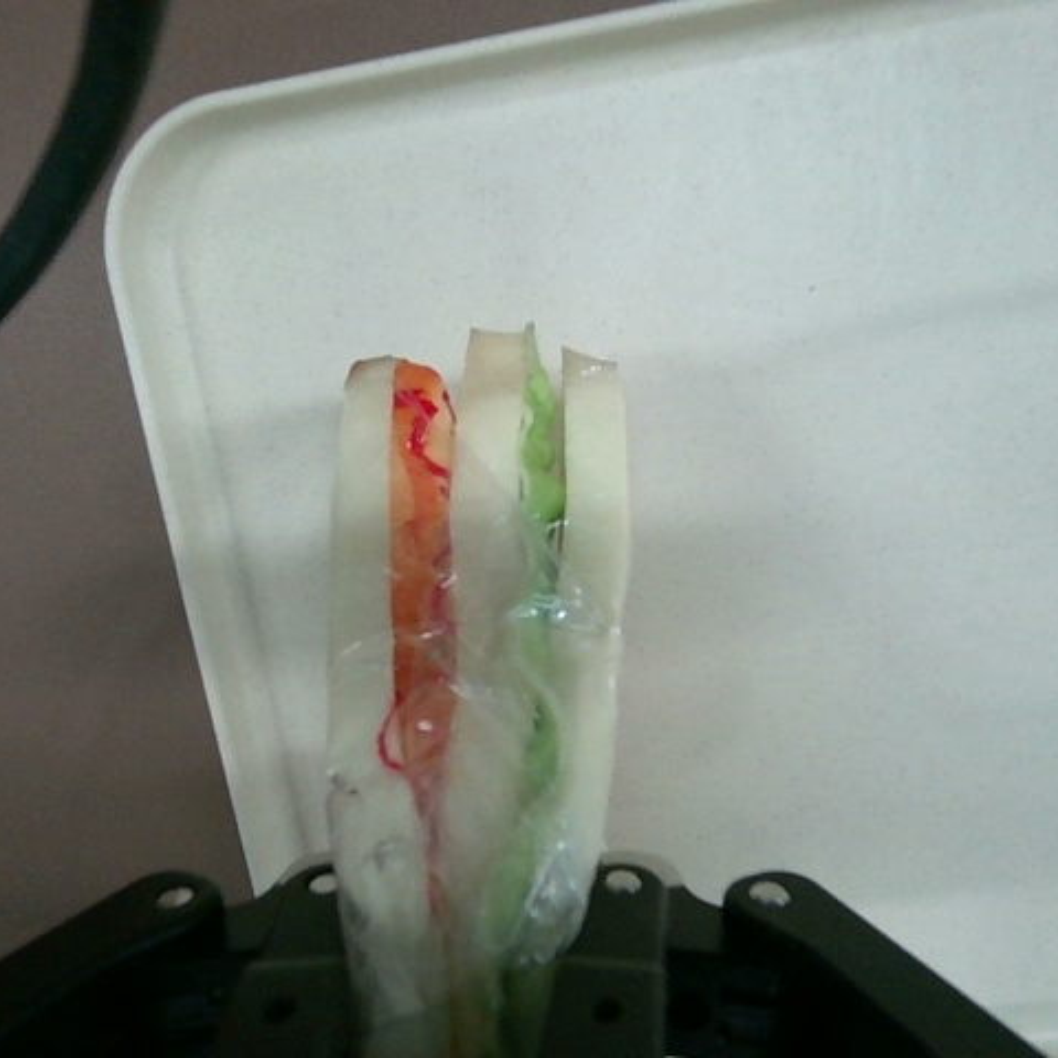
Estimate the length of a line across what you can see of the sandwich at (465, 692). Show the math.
Actual span ≈ 4.5 cm
Edges: (331, 690), (615, 695)
Span in pixels = √((615 - 331)² + (695 - 690)²) = 284 px
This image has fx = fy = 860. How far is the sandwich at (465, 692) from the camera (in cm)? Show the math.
Distance = focal length × actual span / span in pixels = 860 × 4.5 / 284 = 13.6 cm
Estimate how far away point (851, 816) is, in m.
0.217
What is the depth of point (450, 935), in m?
0.113
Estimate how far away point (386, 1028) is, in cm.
11.0
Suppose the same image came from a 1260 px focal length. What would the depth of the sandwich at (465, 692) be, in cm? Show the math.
Distance = focal length × actual span / span in pixels = 1260 × 4.5 / 284 = 20.0 cm
